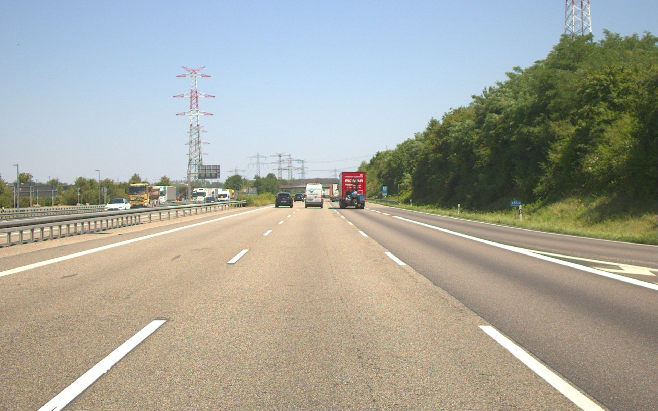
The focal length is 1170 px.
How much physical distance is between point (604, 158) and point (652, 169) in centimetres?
903

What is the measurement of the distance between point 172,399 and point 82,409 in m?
0.73

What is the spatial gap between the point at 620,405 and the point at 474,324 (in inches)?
209

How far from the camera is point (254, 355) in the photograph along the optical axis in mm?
11289

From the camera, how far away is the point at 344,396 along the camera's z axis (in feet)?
29.3

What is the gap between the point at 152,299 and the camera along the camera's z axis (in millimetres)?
16867

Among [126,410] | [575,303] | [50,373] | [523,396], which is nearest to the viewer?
[126,410]

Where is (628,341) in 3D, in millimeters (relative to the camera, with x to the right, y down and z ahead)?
(3240, 1500, 12606)

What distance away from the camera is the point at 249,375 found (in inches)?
391

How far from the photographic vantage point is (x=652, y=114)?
185 ft

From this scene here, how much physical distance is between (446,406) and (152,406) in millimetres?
2154

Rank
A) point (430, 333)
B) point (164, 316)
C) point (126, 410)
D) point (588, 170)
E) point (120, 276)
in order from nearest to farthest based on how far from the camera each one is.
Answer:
point (126, 410), point (430, 333), point (164, 316), point (120, 276), point (588, 170)

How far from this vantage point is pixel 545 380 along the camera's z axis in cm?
985

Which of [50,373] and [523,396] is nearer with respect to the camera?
[523,396]

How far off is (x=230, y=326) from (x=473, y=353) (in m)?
3.18

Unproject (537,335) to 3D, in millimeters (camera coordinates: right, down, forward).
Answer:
(2334, 1474, 13024)

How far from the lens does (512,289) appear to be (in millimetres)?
19597

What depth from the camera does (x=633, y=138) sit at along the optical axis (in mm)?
62891

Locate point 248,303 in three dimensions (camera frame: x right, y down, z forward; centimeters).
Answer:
(-109, 142, 1640)

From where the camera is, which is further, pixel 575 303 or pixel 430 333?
pixel 575 303

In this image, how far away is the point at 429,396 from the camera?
903 centimetres

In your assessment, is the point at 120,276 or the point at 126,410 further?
the point at 120,276

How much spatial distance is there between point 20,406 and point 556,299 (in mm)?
10908
